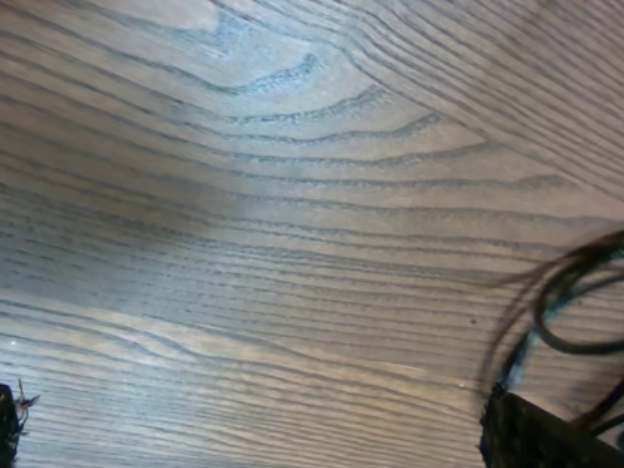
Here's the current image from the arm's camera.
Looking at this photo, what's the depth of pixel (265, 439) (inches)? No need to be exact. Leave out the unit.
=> 10
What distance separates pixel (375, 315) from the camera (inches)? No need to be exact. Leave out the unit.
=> 9
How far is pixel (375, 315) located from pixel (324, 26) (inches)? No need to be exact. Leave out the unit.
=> 5
